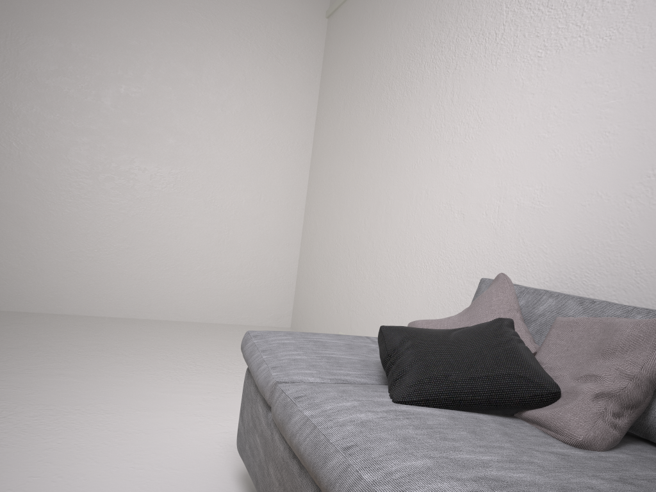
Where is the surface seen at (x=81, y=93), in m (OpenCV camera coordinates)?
(-2.17, -1.24, 4.57)

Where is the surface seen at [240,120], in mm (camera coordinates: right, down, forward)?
(-982, -1127, 5057)

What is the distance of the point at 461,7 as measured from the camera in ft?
10.1

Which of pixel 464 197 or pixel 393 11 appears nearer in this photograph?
pixel 464 197

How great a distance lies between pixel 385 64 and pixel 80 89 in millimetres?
2499

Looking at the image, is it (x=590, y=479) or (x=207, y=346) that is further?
(x=207, y=346)

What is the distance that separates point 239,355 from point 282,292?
1.48m

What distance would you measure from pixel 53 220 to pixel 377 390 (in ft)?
13.1

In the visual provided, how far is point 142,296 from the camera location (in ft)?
15.8

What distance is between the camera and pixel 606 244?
78.4 inches

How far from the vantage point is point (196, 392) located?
2.86m

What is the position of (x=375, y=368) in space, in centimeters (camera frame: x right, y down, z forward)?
(8, 37, 170)

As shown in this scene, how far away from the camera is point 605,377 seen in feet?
4.23

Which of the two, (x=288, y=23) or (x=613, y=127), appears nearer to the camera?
(x=613, y=127)

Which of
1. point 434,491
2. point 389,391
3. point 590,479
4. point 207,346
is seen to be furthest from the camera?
point 207,346

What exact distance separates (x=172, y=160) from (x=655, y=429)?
4353 millimetres

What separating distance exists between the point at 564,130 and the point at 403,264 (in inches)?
54.2

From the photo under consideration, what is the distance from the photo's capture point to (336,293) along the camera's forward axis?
14.2 feet

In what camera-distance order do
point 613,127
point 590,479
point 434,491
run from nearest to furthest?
point 434,491 → point 590,479 → point 613,127

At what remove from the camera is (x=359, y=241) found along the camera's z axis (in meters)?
4.03

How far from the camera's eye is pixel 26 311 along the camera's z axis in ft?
14.7

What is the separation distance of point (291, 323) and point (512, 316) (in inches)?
149

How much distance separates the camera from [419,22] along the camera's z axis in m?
3.53
